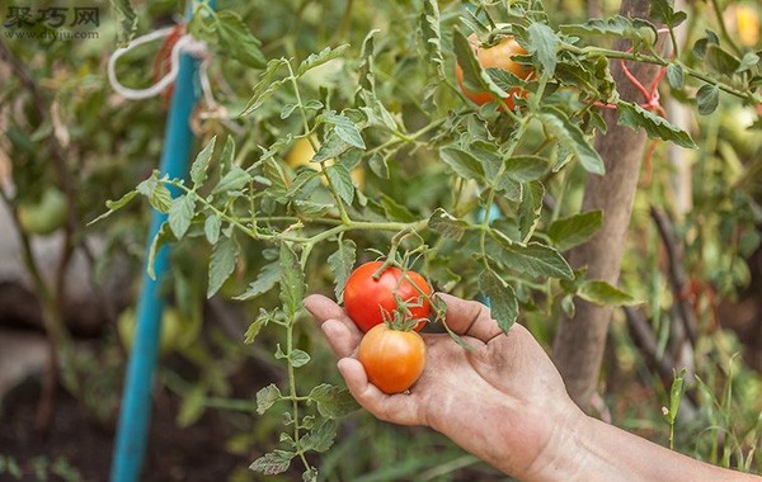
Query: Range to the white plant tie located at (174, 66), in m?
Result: 1.601 m
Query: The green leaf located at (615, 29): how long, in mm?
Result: 68 mm
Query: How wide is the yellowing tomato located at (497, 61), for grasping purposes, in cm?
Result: 6.1 cm
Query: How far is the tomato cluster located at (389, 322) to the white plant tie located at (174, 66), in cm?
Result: 55.6 cm
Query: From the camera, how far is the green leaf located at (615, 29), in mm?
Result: 1123 mm
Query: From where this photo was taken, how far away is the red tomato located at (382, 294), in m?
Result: 1.153 m
